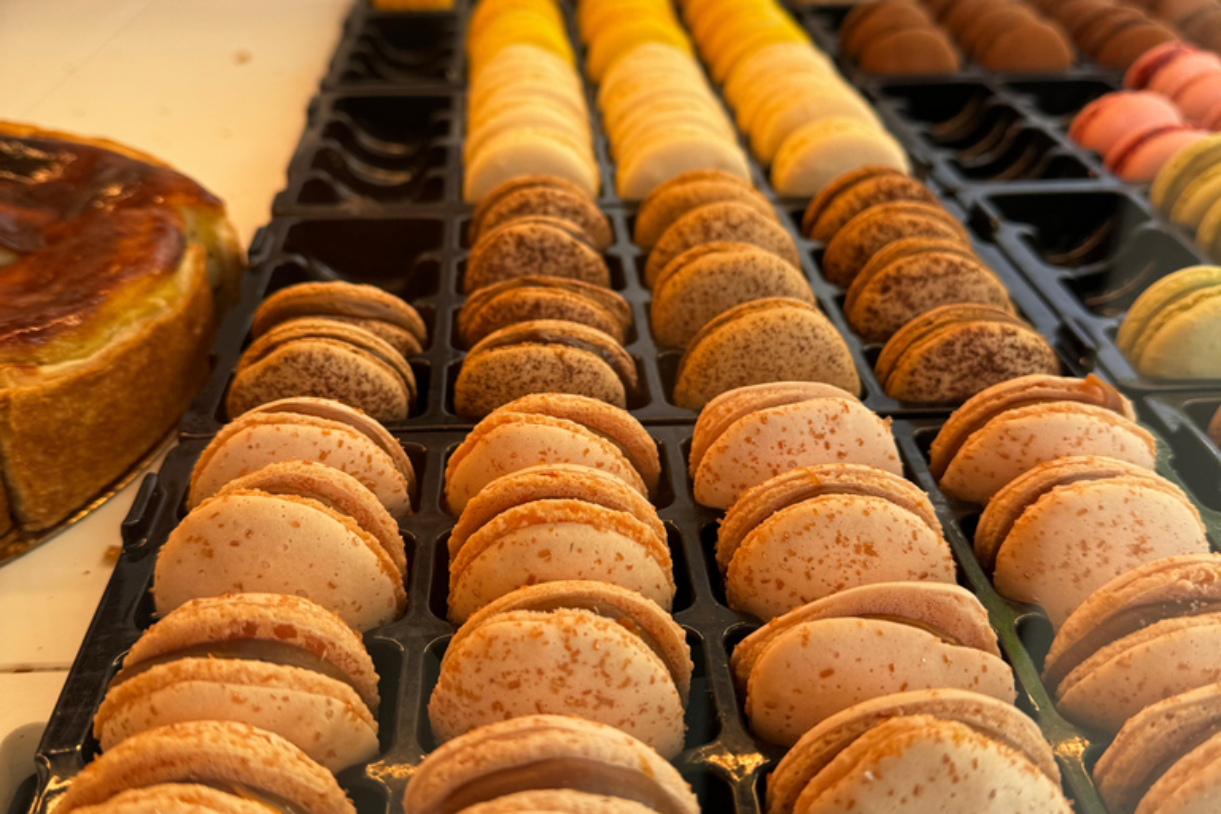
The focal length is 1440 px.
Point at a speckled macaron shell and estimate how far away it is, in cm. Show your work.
Position in the image: (280, 557)
Endpoints: (166, 541), (401, 579)
Span in pixels = √((401 − 166)² + (579 − 541)²) = 238 px
Actual span ≈ 4.6 cm
Depth = focal length × actual span / span in pixels = 1440 × 4.6 / 238 = 27.8 cm
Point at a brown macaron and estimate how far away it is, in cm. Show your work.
Position in the image: (763, 352)
Endpoints: (679, 364), (843, 339)
Span in pixels = √((843 − 679)² + (364 − 339)²) = 166 px
Actual span ≈ 4.0 cm
Depth = focal length × actual span / span in pixels = 1440 × 4.0 / 166 = 34.7 cm
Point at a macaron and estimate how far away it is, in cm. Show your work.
Position in the image: (867, 655)
Endpoints: (736, 681), (991, 627)
Span in pixels = √((991 − 736)² + (681 − 627)²) = 261 px
Actual span ≈ 4.6 cm
Depth = focal length × actual span / span in pixels = 1440 × 4.6 / 261 = 25.4 cm
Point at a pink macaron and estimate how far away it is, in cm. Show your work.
Position in the image: (1121, 118)
Endpoints: (1069, 132), (1174, 105)
Span in pixels = √((1174 − 1069)² + (132 − 105)²) = 108 px
Actual span ≈ 3.7 cm
Depth = focal length × actual span / span in pixels = 1440 × 3.7 / 108 = 49.3 cm
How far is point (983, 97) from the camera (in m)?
0.55
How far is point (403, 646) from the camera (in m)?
0.28
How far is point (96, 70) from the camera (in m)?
0.51
